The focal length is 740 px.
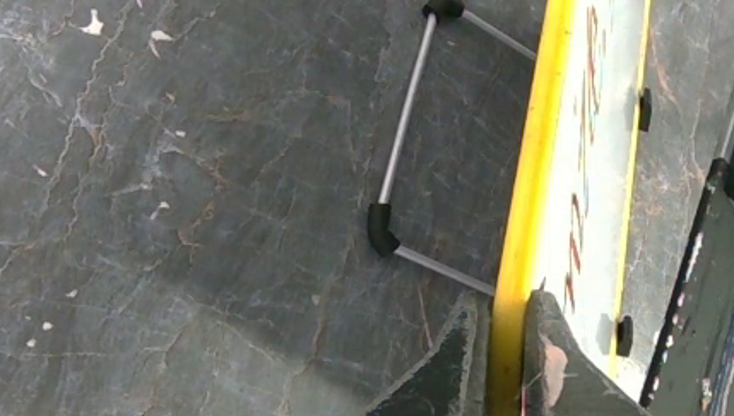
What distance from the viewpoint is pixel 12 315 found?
11.03 inches

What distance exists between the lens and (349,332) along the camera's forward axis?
13.47 inches

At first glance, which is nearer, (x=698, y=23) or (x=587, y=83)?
(x=587, y=83)

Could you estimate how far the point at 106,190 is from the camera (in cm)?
30.5

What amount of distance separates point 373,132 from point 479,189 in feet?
0.227

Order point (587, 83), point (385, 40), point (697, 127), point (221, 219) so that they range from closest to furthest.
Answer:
point (587, 83) < point (221, 219) < point (385, 40) < point (697, 127)

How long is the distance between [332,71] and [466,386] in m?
0.288

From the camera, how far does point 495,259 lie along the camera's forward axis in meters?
0.395

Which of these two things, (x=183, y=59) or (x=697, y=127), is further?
(x=697, y=127)

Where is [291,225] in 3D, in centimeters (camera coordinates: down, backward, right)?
(0.8, -34.0, -3.1)

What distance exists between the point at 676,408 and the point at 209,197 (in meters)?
0.319

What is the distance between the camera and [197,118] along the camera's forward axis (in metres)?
0.329

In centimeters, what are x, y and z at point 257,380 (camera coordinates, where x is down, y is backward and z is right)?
(7.1, -31.6, -4.3)

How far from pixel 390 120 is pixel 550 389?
0.974ft

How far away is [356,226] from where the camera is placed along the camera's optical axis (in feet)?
1.169

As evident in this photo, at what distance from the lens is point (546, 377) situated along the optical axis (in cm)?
9.6

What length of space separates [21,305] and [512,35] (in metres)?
0.295

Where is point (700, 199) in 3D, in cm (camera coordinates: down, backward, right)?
(-0.7, -51.7, 24.8)

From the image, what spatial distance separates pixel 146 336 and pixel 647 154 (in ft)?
1.142

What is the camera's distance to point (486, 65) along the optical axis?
424mm

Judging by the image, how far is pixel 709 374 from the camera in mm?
472

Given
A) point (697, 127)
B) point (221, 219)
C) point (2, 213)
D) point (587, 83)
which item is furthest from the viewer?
point (697, 127)

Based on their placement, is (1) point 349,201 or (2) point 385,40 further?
(2) point 385,40
